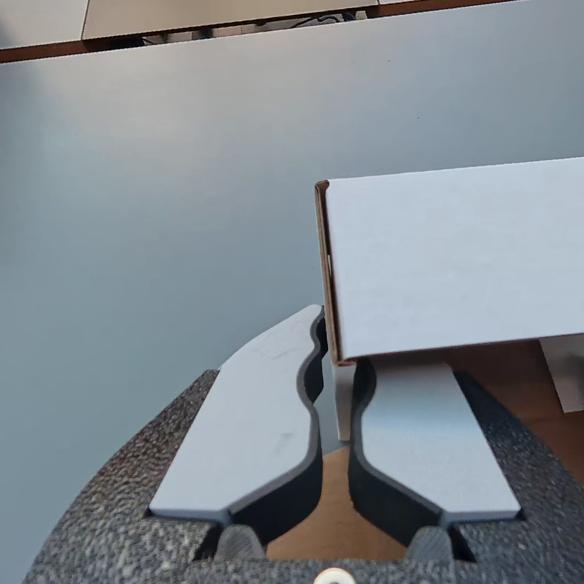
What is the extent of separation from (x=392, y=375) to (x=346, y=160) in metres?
0.199

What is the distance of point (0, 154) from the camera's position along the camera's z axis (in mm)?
297

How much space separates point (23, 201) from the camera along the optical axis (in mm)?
270

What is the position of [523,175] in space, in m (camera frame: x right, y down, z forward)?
(0.059, -0.029, 0.092)

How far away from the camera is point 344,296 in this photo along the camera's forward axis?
0.268 ft

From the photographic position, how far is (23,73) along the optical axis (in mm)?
347

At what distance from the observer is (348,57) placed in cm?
31.6

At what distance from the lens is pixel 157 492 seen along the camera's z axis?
0.065m

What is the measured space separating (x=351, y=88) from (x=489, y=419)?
0.285 meters

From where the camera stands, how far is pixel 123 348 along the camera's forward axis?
0.203 meters

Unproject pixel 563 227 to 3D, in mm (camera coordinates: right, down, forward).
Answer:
(64, -15, 82)

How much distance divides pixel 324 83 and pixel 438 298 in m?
0.273

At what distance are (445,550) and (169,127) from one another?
30.7cm

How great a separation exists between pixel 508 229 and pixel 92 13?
43.6 centimetres

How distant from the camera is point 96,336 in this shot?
0.686ft

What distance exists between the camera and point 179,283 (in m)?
0.221

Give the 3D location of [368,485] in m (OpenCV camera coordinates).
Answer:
(0.015, 0.037, 0.064)
